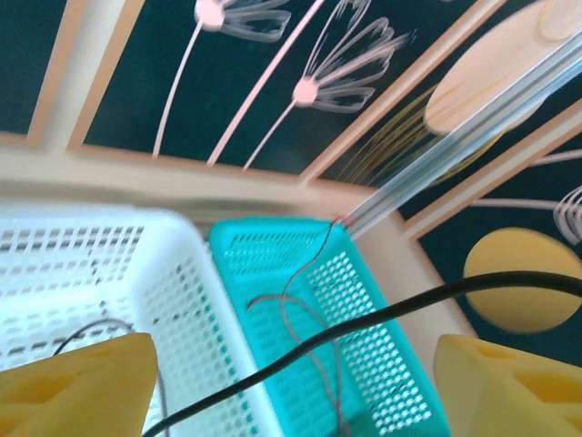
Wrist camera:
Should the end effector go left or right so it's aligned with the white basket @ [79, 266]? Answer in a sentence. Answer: With the gripper as reference, the white basket sits to the left.
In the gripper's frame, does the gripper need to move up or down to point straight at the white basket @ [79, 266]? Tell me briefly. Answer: It's down.
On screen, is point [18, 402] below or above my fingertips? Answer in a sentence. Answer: Point [18, 402] appears below the fingertips in the picture.
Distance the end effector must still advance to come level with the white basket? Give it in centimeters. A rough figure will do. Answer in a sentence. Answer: Along where the gripper points, the separation between its tips and the white basket is 22 cm.
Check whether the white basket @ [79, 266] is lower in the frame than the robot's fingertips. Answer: No.
